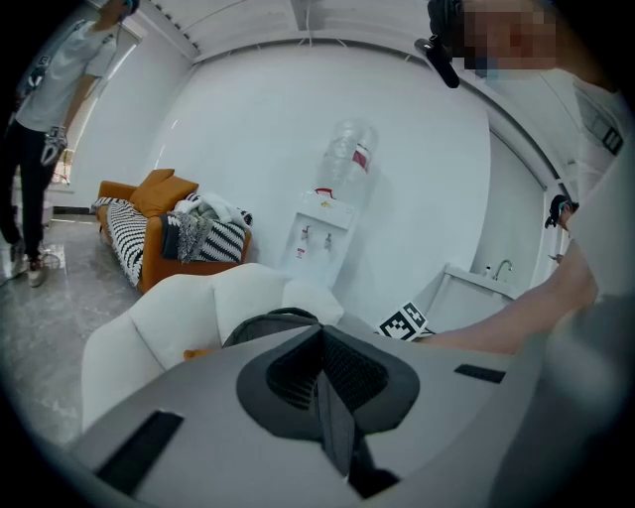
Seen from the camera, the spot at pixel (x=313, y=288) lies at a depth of 20.9 in.
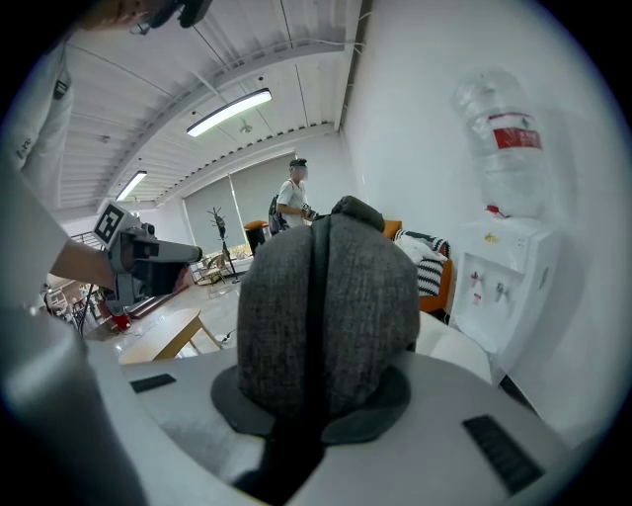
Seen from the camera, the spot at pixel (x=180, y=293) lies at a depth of 120.0 in.
